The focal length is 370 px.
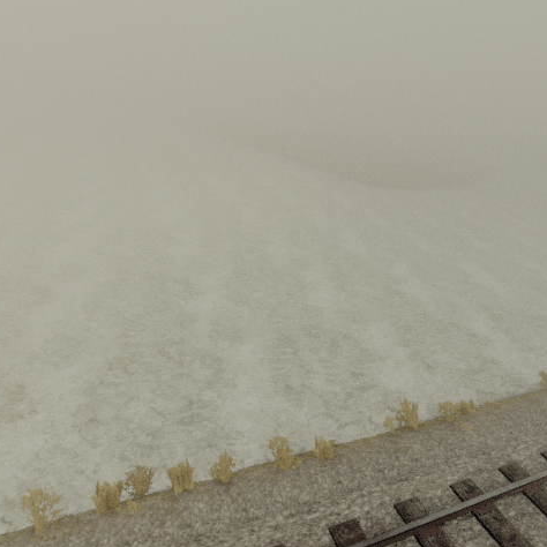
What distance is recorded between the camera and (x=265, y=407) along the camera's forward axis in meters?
9.75

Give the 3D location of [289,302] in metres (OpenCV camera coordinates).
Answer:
(0.62, 1.23, 15.07)

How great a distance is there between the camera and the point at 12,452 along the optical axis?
7.66 meters

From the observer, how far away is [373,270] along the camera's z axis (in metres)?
19.2

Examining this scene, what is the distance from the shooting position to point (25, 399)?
898cm

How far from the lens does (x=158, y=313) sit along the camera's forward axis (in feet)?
43.1

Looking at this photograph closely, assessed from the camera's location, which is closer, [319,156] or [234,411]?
[234,411]

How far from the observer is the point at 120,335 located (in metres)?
11.7

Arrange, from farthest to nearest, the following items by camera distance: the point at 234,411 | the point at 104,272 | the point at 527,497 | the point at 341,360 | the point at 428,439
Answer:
the point at 104,272
the point at 341,360
the point at 234,411
the point at 428,439
the point at 527,497

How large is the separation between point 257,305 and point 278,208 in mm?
14317

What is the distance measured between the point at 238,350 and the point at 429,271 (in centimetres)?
1290

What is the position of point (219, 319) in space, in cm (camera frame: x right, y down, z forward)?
(-196, 168, 1331)

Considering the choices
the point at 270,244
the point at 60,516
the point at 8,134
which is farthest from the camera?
the point at 8,134

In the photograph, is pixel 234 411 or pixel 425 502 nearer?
pixel 425 502

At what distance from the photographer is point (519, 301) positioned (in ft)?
59.8

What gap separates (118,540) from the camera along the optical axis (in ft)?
18.7

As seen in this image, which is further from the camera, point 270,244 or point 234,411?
point 270,244
